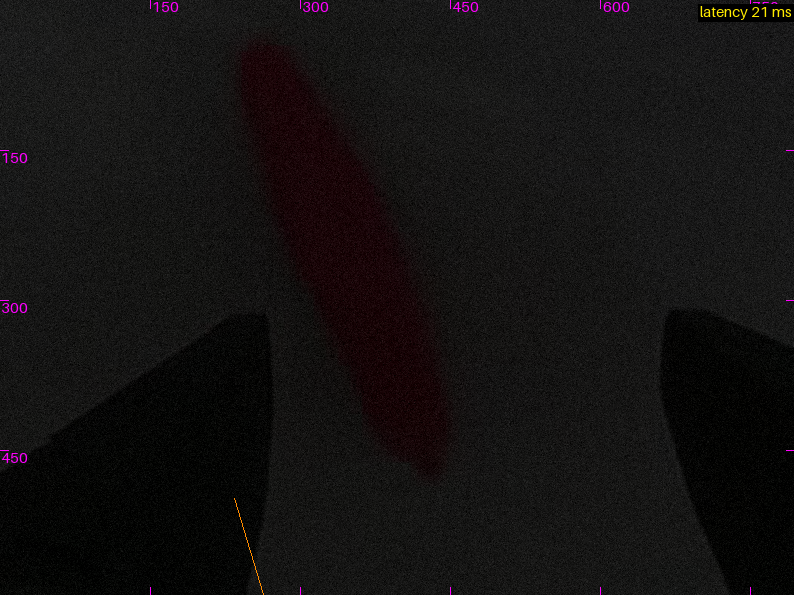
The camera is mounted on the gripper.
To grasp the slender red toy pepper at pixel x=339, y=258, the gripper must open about 15mm.
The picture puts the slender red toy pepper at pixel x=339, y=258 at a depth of 127mm.
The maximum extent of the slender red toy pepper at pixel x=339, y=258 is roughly 62mm.
